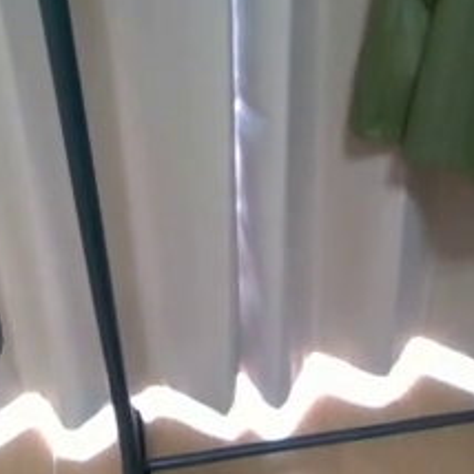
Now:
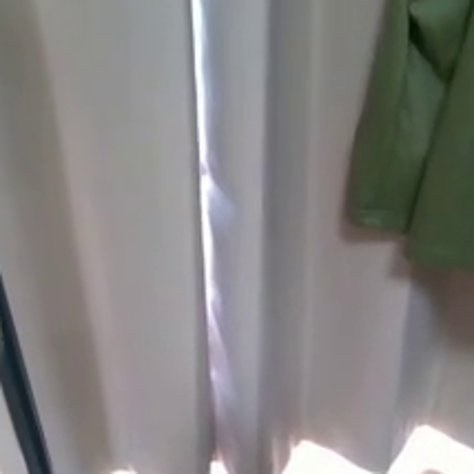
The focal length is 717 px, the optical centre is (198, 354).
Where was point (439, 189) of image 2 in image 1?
[429, 98]
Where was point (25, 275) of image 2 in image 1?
hidden
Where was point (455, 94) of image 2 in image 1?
[438, 17]
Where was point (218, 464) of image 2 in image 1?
[242, 372]
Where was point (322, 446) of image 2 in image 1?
[330, 355]
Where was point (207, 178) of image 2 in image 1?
[239, 101]
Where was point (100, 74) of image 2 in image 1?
[152, 13]
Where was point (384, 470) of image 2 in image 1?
[385, 373]
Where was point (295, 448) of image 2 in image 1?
[307, 357]
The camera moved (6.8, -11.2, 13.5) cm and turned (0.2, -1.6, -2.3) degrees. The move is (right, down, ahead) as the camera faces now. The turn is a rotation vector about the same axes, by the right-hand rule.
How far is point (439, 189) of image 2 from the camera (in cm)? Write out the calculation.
In image 1: (429, 98)
Lens distortion: small
With the camera's turn undone = (429, 98) rotated by (-0.2, 1.6, 2.3) degrees = (461, 108)
Shift in y = 108 - 189 = -81 px
Pixels from centre = 108 - 354 = -246 px
Depth = (focal length · move down - pixels from centre · move ahead) / shift = (717 · (-11.2) - (-246) · 13.5) / (-81) = (-8030.4 - (-3321)) / (-81) = -4709.4 / (-81) = 58.1 cm
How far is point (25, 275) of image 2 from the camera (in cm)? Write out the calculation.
In image 1: hidden, so can't triangulate
Depth ≈ 72.3 cm
